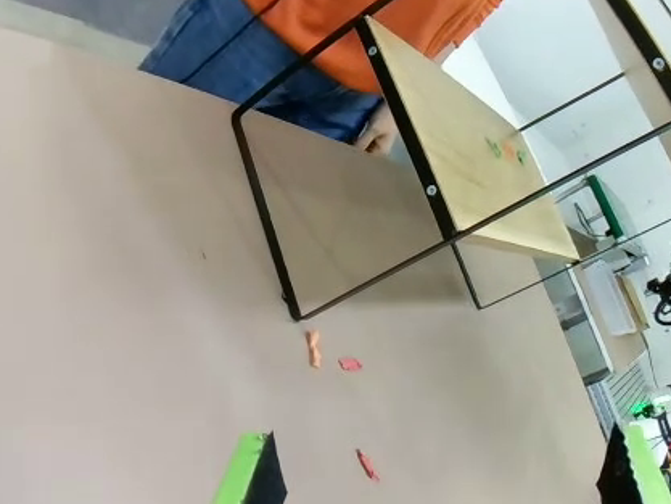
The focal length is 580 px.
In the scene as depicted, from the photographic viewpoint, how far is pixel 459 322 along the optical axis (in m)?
0.725

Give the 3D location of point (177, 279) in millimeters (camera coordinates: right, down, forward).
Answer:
(-111, 18, 400)

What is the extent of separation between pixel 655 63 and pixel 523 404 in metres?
0.576

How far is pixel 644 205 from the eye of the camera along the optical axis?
3.576 meters

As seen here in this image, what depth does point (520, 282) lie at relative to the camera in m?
1.012

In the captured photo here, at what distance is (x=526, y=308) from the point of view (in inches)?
38.17

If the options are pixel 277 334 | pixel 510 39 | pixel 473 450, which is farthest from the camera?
pixel 510 39

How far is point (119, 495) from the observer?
0.289 metres

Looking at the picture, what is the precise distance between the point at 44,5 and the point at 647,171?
3.673m

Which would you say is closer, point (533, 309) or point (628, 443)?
point (628, 443)

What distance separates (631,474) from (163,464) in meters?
0.280

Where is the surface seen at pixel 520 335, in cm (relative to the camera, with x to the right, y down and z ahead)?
(29.5, 13.3, 89.1)

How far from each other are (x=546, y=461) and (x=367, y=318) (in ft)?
1.313

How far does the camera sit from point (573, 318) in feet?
6.882

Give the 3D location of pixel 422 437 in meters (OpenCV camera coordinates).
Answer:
(0.084, 0.181, 0.546)

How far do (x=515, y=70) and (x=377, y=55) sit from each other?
2.887 meters

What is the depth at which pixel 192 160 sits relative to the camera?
468 mm

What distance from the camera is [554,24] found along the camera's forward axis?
2719 mm

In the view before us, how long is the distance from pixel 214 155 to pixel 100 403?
251mm

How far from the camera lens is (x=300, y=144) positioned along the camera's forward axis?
2.026 feet

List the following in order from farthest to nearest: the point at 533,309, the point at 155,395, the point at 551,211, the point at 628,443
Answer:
the point at 533,309 → the point at 551,211 → the point at 155,395 → the point at 628,443

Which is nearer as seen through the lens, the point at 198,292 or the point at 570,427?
the point at 198,292

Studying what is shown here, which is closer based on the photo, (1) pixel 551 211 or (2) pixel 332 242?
(2) pixel 332 242
